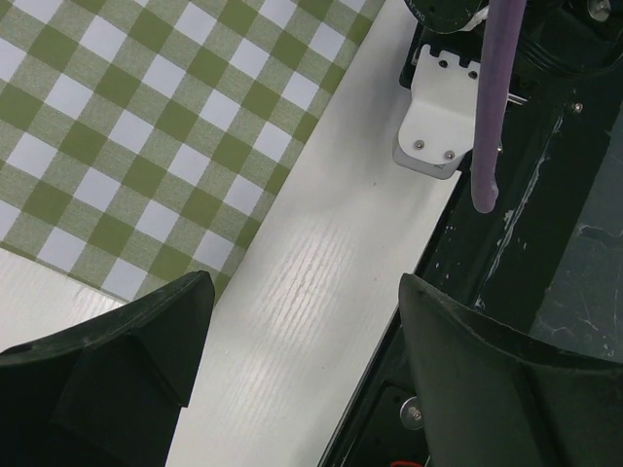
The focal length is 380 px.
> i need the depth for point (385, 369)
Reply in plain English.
The camera is 341 millimetres from point (385, 369).
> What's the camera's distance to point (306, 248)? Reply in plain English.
It's roughly 321 millimetres from the lens.
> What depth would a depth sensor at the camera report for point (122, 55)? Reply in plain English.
It's about 283 millimetres away.
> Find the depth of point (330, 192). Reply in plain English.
326 millimetres, roughly.
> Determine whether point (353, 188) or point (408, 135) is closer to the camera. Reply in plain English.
Going with point (408, 135).
